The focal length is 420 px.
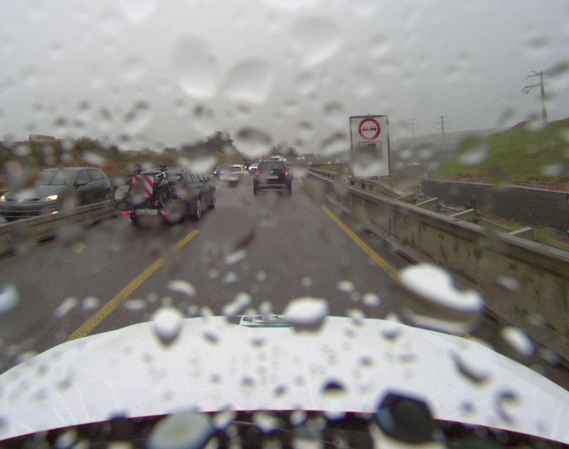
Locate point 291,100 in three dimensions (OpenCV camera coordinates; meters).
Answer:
(0.20, -4.07, 13.38)

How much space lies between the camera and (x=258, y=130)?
18.4m

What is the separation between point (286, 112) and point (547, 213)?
216ft

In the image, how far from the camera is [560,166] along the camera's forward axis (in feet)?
243

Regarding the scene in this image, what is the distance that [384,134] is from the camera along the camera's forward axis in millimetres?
13415

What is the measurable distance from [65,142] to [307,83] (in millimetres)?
34334

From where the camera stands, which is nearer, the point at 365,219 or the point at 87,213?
the point at 87,213

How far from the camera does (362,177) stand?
15.7m

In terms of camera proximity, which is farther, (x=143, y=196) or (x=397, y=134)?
(x=397, y=134)

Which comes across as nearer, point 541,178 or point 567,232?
point 567,232

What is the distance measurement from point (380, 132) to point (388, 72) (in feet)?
6.23

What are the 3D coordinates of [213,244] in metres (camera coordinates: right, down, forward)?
(-1.62, 0.43, 9.34)

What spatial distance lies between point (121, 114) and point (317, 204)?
7.05 metres

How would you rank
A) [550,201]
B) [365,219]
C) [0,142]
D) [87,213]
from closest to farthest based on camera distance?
[87,213] → [365,219] → [0,142] → [550,201]

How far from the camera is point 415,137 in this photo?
13208 mm

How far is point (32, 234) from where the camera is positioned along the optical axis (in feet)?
26.0

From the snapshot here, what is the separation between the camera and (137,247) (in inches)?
291

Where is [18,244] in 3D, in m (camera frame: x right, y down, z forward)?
(-4.87, 0.37, 7.41)

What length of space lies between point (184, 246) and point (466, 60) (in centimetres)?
973

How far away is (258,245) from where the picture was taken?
7.76 metres

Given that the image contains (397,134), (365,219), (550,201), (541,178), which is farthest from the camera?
(541,178)

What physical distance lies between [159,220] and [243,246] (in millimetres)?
2540

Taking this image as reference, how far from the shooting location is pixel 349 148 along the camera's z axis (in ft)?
44.4
